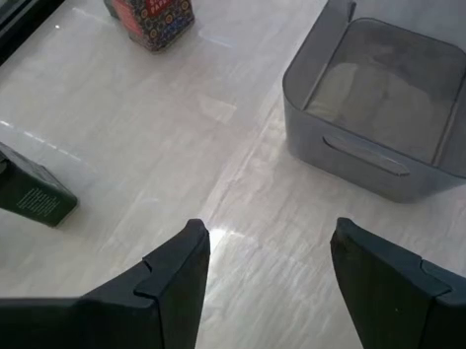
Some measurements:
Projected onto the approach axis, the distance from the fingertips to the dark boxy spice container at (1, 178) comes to 8.9cm.
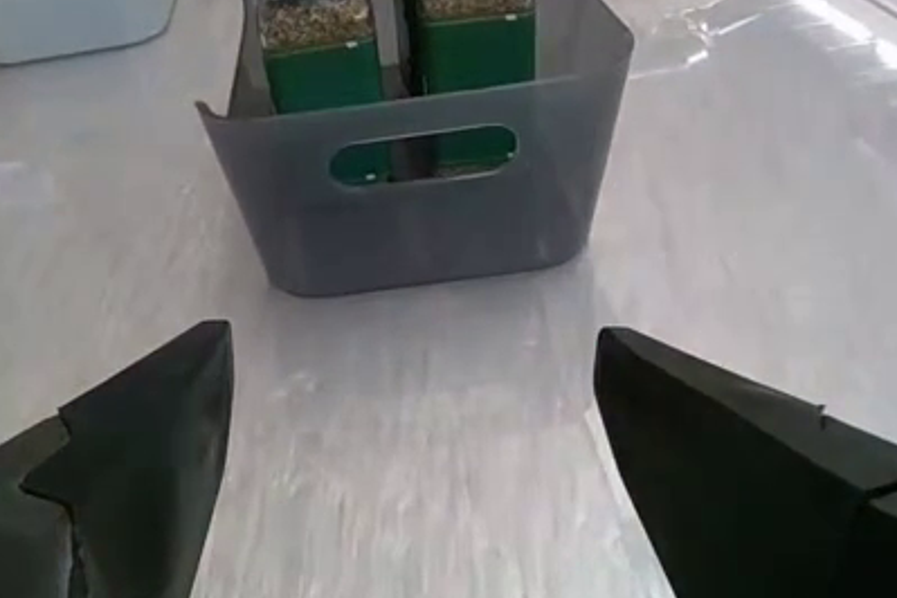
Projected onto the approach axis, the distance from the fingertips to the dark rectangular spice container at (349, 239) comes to 13.6cm.
